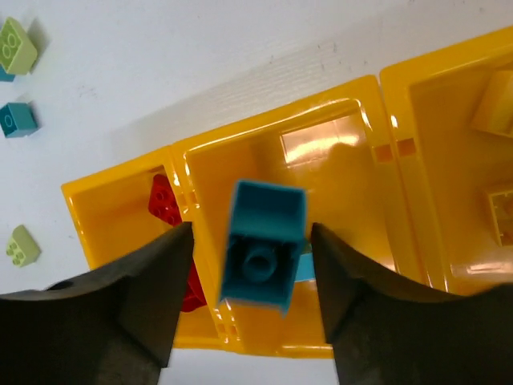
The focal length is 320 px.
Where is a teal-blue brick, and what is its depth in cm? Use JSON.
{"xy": [17, 119], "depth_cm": 34.6}
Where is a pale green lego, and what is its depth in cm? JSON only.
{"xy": [24, 250], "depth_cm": 41.3}
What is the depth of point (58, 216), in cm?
38.9
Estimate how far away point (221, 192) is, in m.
0.204
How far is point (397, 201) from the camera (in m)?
0.139
